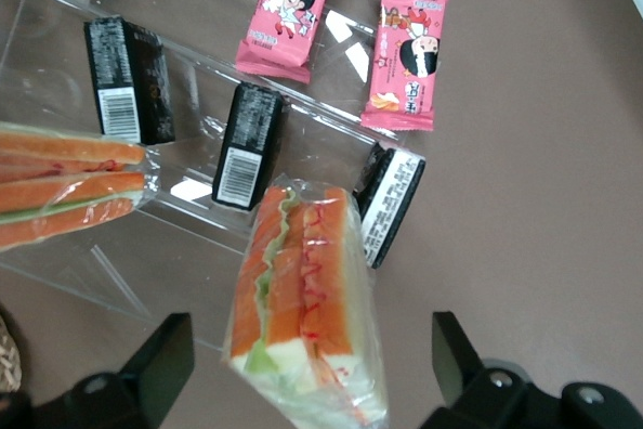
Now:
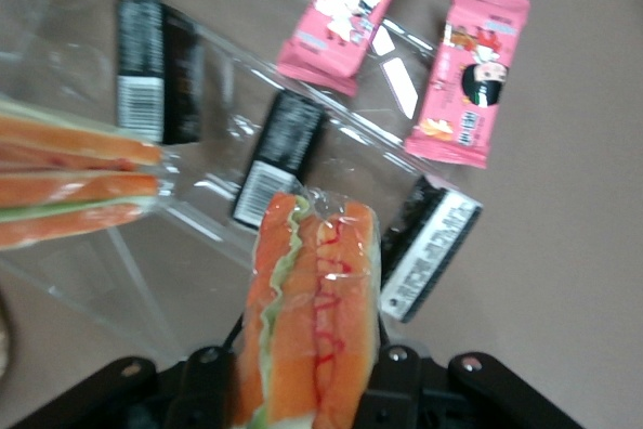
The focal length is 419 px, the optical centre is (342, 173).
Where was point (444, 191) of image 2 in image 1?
[392, 150]
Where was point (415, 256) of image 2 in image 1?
[375, 209]
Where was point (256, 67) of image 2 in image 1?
[216, 68]
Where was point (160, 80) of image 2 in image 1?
[133, 90]
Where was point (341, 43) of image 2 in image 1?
[290, 37]
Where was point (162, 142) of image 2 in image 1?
[143, 143]
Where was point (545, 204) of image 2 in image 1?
[494, 156]
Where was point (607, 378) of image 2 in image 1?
[569, 302]
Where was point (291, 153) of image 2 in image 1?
[257, 136]
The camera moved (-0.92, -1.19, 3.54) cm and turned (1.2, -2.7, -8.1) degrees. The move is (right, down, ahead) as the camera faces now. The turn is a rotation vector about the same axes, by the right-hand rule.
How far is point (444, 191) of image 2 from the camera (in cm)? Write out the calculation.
Same point in image 1: (392, 150)
Lens distortion: small
Corrected for the turn = (392, 150) rotated by (-1.2, 2.7, 8.1) degrees = (414, 167)
Parallax in x = 414 − 444 = -30 px
Pixels from centre = 414 − 342 = 72 px
Depth = (focal length × move right − pixels from centre × move ahead) ÷ parallax = (419 × (-0.92) − 72 × 3.54) ÷ (-30) = (-385.48 − 254.88) ÷ (-30) = -640.36 ÷ (-30) = 21.3 cm
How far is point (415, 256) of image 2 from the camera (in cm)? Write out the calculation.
Same point in image 1: (375, 209)
Lens distortion: small
Corrected for the turn = (375, 209) rotated by (-1.2, 2.7, 8.1) degrees = (389, 224)
Parallax in y = 224 − 256 = -32 px
Pixels from centre = 224 − 173 = 51 px
Depth = (focal length × move down − pixels from centre × move ahead) ÷ parallax = (419 × (-1.19) − 51 × 3.54) ÷ (-32) = (-498.61 − 180.54) ÷ (-32) = -679.15 ÷ (-32) = 21.2 cm
